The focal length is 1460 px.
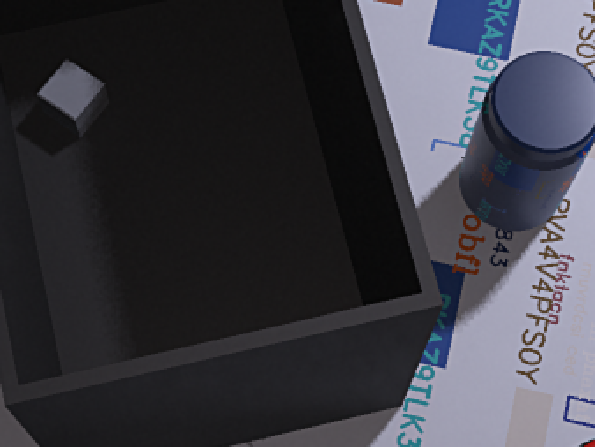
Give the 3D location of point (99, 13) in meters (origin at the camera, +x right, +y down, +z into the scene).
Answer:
(-0.127, -0.135, 0.938)

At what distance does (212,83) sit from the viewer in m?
0.926

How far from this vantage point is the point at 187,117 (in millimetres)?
918

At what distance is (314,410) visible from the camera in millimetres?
813

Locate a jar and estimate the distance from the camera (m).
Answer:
[530, 139], 0.780 m

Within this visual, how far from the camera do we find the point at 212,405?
0.737 metres

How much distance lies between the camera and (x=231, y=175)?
0.906 m

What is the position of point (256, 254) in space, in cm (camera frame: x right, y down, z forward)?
(-2.5, 1.9, 88.9)

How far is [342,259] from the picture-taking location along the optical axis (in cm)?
88.9

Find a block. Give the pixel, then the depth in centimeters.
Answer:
(73, 97), 88.9 centimeters

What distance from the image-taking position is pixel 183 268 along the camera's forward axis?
34.86 inches

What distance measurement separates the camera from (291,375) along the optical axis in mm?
716
